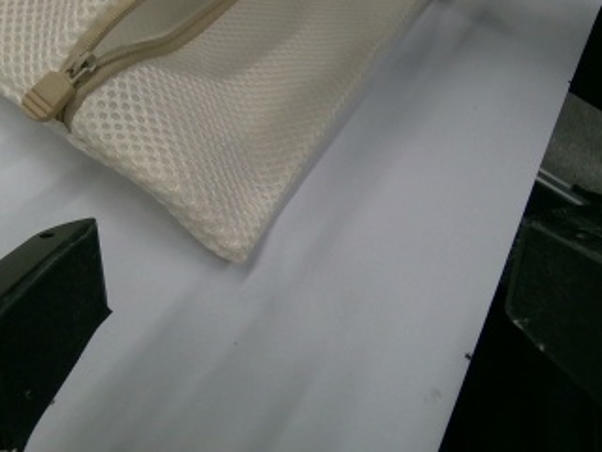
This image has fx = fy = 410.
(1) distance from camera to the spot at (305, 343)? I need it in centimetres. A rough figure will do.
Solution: 14 centimetres
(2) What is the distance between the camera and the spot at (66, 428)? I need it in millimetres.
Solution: 107 millimetres
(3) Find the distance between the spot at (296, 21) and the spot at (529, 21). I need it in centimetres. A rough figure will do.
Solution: 17 centimetres
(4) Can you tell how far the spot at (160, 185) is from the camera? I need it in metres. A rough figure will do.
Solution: 0.13 metres
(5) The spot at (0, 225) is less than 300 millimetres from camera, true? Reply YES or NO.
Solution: YES
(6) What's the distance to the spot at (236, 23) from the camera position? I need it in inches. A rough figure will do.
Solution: 7 inches
